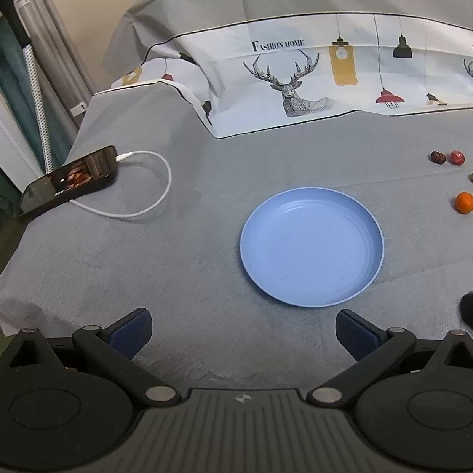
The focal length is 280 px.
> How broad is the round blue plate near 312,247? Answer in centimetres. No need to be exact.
I'd put it at 20 centimetres.
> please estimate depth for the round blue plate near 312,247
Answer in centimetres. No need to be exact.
It's about 39 centimetres away.
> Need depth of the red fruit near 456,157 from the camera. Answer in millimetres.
423 millimetres.
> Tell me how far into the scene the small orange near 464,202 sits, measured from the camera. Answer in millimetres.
The small orange near 464,202 sits about 365 millimetres away.
